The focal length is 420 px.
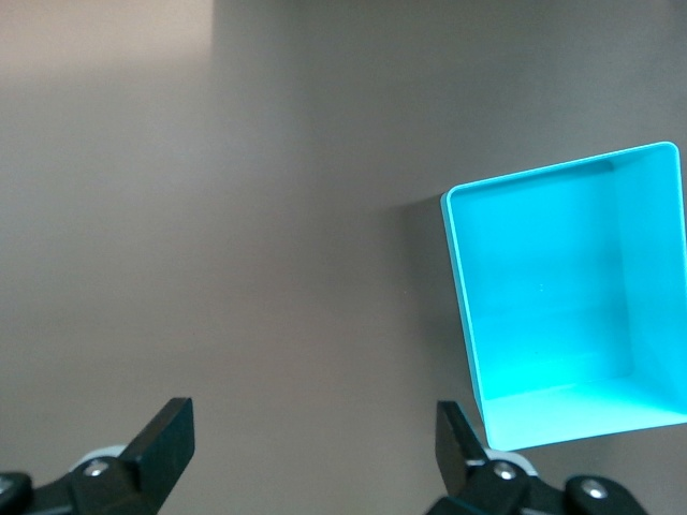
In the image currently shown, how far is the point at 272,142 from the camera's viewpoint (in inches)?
21.27

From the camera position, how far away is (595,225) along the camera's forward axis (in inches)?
21.46

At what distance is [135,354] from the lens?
1.949 ft

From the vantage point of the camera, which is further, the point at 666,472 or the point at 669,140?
the point at 666,472

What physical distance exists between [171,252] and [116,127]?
0.592ft

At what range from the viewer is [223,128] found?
54.1 cm

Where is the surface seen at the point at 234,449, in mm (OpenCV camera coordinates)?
(-164, 279, 607)

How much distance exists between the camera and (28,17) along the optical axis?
0.53 metres

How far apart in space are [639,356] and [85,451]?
2.648 ft

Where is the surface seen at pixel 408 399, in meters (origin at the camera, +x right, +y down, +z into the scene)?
(0.088, 0.198, 0.584)

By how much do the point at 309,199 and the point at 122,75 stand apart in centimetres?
29.2

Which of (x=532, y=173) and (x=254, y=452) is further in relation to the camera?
(x=254, y=452)

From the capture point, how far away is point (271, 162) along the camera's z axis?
1.786 feet

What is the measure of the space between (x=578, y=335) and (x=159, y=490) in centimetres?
58.4

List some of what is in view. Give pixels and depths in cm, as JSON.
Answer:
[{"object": "box", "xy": [568, 322], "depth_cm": 56.8}]

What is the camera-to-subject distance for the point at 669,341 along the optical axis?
49.8 centimetres

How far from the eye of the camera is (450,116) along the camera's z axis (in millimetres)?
523

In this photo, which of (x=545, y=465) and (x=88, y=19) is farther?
(x=545, y=465)
